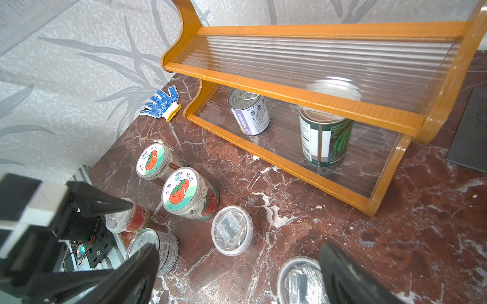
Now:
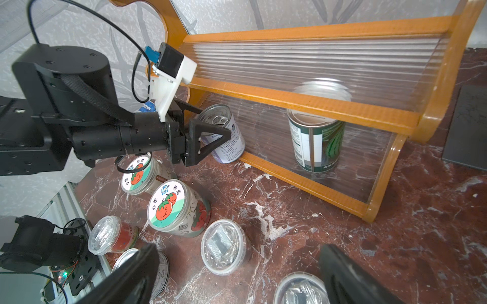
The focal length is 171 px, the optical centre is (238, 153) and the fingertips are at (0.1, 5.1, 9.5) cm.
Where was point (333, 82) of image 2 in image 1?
[344, 81]
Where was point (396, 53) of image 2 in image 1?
[408, 56]
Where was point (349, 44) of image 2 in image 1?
[362, 44]
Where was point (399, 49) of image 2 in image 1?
[412, 52]
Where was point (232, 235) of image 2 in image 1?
[240, 221]
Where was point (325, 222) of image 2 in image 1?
[328, 214]
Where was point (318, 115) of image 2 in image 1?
[328, 113]
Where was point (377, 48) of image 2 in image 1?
[389, 50]
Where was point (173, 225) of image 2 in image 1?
[186, 209]
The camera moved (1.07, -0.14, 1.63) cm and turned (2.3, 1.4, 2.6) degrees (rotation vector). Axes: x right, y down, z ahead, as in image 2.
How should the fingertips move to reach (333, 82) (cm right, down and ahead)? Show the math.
Match in image 1: (344, 81)
Lens distortion: small
With the camera's turn undone = (344, 81) rotated by (-2.3, -1.4, -2.6) degrees = (334, 85)
Parallax in y = 85 - 82 = 3 px, too small to triangulate
Depth by eye ≈ 21.3 cm
Right of the camera ≈ 11.9 cm
Down from the camera ≈ -8.2 cm
From the fingertips = (right, down, depth) - fingertips = (11.9, -8.2, 21.3) - (0.1, 5.1, 9.5) = (11.8, -13.3, 11.8) cm
Between the fingers? no
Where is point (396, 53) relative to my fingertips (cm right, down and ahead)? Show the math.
Match in image 1: (408, 56)
Lens distortion: small
With the camera's turn undone = (408, 56) rotated by (-2.3, -1.4, -2.6) degrees = (392, 60)
Parallax in y = 60 - 53 = 7 px, too small to triangulate
Depth by eye ≈ 19.1 cm
Right of the camera ≈ 17.7 cm
Down from the camera ≈ -10.4 cm
From the fingertips = (right, down, depth) - fingertips = (17.7, -10.4, 19.1) - (0.1, 5.1, 9.5) = (17.6, -15.5, 9.6) cm
Between the fingers? no
